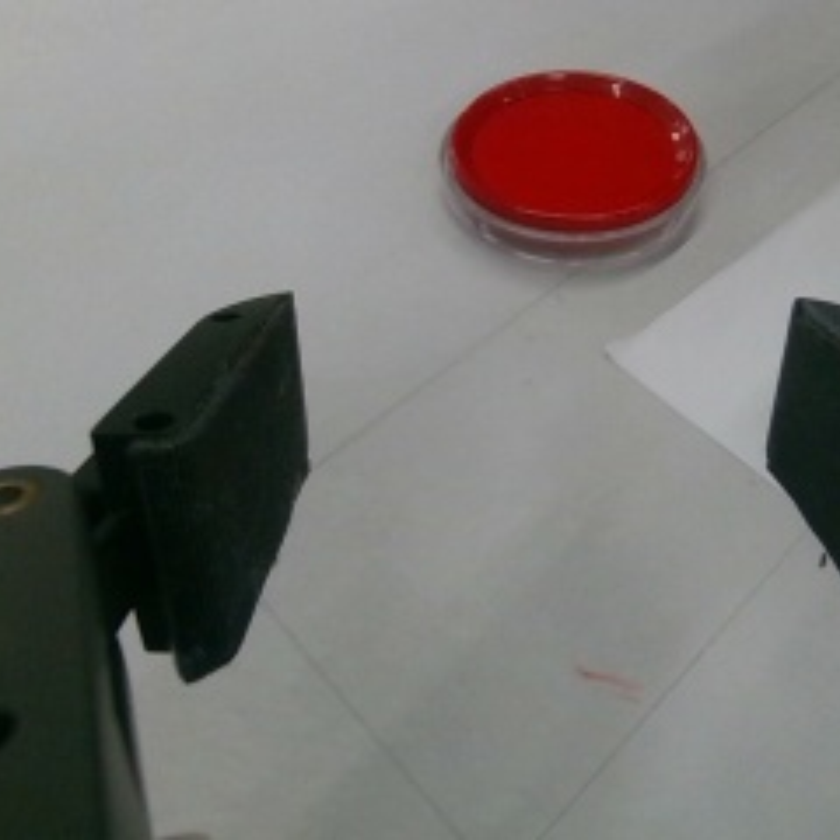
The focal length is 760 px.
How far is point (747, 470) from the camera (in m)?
0.181
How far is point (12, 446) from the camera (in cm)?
18.8
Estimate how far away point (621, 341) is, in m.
0.204
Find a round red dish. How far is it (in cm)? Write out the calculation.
Location: (575, 148)
Endpoints: (446, 152), (698, 152)
Size in the image = 698 - 446 = 252 px
Actual size ~ 7.6 cm
Distance from the camera = focal length * actual size / size in the image = 760 * 7.6 / 252 = 22.9 cm
